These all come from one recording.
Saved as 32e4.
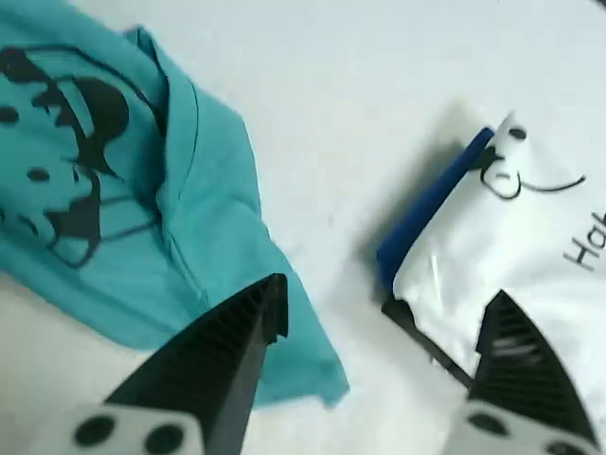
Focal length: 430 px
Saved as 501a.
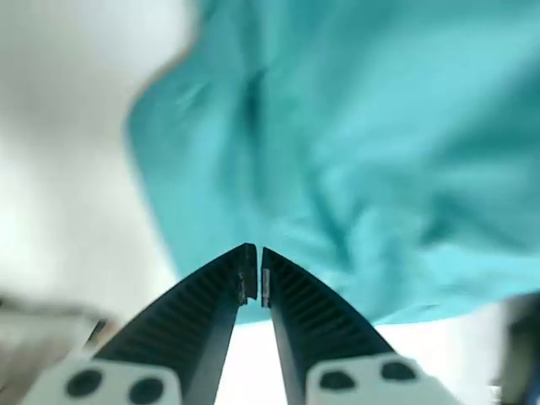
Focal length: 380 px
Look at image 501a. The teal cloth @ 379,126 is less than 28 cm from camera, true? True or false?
True.
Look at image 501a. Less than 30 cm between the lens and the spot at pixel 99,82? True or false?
True.
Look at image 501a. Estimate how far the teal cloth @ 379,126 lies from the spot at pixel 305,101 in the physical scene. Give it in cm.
3 cm.
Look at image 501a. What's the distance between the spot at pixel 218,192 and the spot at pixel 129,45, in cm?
7 cm.
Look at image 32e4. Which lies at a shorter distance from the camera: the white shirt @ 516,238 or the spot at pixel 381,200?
The white shirt @ 516,238.
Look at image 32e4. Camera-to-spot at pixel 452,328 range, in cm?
25 cm.
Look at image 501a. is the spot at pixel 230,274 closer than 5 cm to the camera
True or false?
False.
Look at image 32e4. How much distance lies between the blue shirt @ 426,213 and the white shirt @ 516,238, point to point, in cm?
6 cm.
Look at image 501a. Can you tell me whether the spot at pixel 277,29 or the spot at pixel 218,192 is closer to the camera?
The spot at pixel 277,29.
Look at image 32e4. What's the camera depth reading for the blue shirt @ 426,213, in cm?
29 cm.
